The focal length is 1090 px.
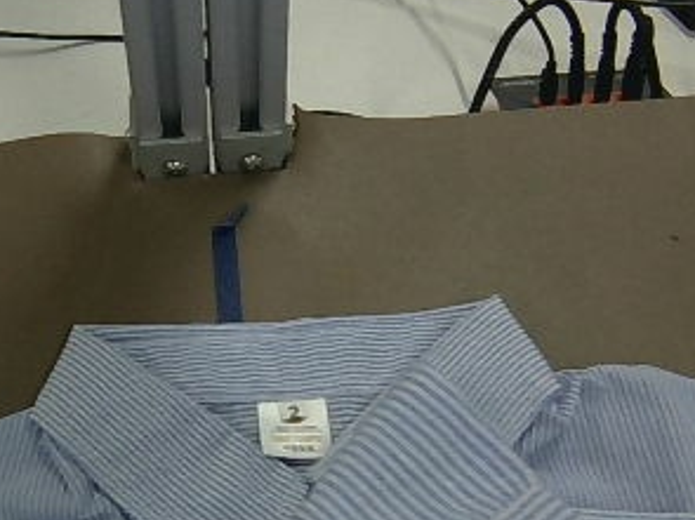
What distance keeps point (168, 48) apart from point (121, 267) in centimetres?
9.0

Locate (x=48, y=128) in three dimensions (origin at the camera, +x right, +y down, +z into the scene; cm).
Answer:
(-17.5, -7.8, 63.1)

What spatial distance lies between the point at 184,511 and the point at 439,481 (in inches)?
3.49

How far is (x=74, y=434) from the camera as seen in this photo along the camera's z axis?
0.382m

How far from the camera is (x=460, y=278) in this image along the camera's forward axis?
1.463 ft

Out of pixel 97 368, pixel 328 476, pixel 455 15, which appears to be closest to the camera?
pixel 328 476

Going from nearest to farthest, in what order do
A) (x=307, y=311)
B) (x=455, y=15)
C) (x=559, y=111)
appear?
(x=307, y=311), (x=559, y=111), (x=455, y=15)

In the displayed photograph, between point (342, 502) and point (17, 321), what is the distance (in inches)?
5.97

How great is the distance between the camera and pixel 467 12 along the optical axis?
2.315 ft

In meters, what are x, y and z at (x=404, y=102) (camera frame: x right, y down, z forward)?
(0.032, -0.092, 0.654)

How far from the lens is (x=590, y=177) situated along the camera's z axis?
0.484 m

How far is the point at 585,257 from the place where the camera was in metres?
0.457

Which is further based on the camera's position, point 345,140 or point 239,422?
point 345,140

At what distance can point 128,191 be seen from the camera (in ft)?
1.510

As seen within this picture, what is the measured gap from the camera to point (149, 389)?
0.394 meters

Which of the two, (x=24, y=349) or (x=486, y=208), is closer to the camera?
(x=24, y=349)

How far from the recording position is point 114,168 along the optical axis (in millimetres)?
467

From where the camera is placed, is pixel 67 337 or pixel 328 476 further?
pixel 67 337

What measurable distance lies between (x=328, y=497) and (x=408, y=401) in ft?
0.154

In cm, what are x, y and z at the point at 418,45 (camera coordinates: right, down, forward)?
(4.2, -13.0, 68.5)

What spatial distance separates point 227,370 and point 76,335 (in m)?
0.059

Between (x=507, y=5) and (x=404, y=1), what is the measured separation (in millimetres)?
65

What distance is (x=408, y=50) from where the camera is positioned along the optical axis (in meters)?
0.683
